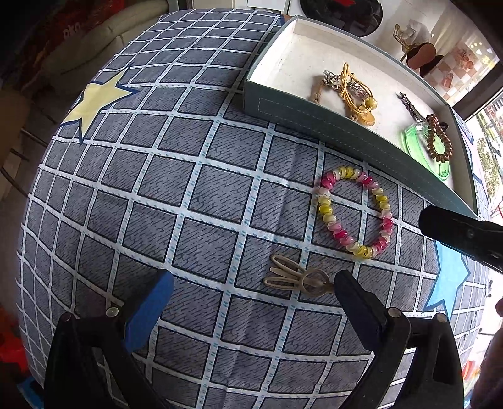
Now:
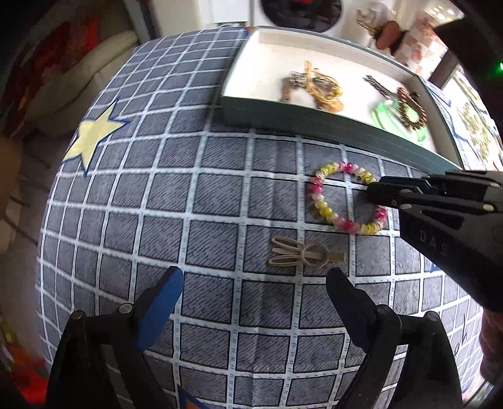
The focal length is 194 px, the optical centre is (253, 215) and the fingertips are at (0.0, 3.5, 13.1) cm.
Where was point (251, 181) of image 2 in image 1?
[260, 185]
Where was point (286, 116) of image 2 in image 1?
[312, 118]
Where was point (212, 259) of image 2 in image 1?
[202, 266]
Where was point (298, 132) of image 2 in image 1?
[321, 139]
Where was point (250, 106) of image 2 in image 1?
[274, 98]
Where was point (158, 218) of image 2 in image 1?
[149, 207]
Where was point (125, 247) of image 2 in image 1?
[110, 233]
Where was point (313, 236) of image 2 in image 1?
[317, 260]
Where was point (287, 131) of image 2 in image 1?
[310, 134]
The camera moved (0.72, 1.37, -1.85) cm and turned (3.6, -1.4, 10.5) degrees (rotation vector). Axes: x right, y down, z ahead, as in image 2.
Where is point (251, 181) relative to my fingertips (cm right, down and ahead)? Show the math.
In image 1: (260, 185)
Lens distortion: small
With the camera's turn undone = (260, 185) rotated by (-3.6, 1.4, -10.5) degrees = (260, 196)
Parallax in y = 196 - 181 = 15 px
Pixels from centre = 196 - 215 = -19 px
Depth = (focal length · move down - pixels from centre · move ahead) / parallax = (194 · 1.37 - (-19) · (-1.85)) / 15 = (265.78 - 35.15) / 15 = 230.63 / 15 = 15.4 cm
Right of the camera = (x - centre x) · depth / focal length = (251 - 253) · 15.4 / 194 = -0.2 cm
Down from the camera = (y - centre y) · depth / focal length = (181 - 215) · 15.4 / 194 = -2.7 cm
Offset = (right, down, depth) - fingertips = (-0.2, -2.7, 15.4) - (0.0, 3.5, 13.1) = (-0.2, -6.2, 2.3) cm
Between the fingers? no
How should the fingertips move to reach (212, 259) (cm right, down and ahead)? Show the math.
In image 1: (202, 266)
Lens distortion: small
With the camera's turn undone = (202, 266) rotated by (-3.6, 1.4, -10.5) degrees = (217, 287)
Parallax in y = 287 - 259 = 28 px
Pixels from centre = 287 - 215 = 72 px
Depth = (focal length · move down - pixels from centre · move ahead) / parallax = (194 · 1.37 - 72 · (-1.85)) / 28 = (265.78 - (-133.2)) / 28 = 398.98 / 28 = 14.2 cm
Right of the camera = (x - centre x) · depth / focal length = (212 - 253) · 14.2 / 194 = -3.0 cm
Down from the camera = (y - centre y) · depth / focal length = (259 - 215) · 14.2 / 194 = 3.2 cm
Offset = (right, down, depth) - fingertips = (-3.0, 3.2, 14.2) - (0.0, 3.5, 13.1) = (-3.0, -0.3, 1.1) cm
Between the fingers? maybe
